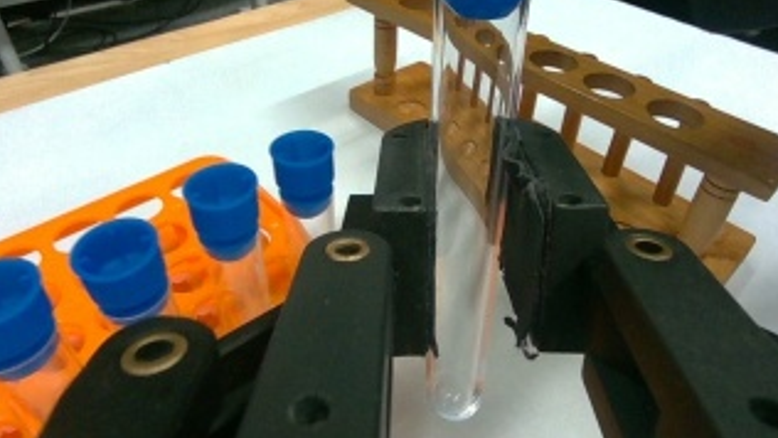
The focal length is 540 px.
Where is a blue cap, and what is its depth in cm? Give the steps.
Pixel: (301, 148)
Endpoints: (301, 131), (301, 215)
Span in pixels = 215 - 131 = 84 px
Actual span ≈ 2.2 cm
Depth = focal length * actual span / span in pixels = 540 * 2.2 / 84 = 14.1 cm
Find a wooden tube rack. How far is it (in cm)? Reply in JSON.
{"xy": [744, 156], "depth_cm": 19.7}
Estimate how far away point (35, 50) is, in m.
1.677
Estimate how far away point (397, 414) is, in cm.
19.9
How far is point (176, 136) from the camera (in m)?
0.335
